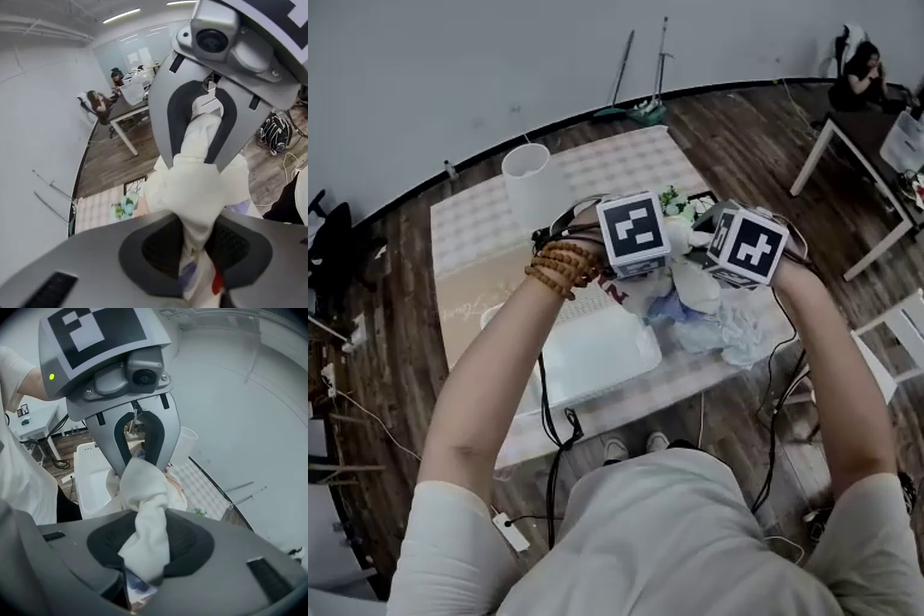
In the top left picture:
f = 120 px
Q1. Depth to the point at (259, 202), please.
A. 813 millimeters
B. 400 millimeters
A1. A

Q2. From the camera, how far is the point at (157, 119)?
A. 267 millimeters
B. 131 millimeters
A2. B

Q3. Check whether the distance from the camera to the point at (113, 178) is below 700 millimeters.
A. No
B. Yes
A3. A

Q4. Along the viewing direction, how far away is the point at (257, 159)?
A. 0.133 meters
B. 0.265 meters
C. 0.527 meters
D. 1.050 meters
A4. D

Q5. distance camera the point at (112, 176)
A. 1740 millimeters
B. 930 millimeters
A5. A

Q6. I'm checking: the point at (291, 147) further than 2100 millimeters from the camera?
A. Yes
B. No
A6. B

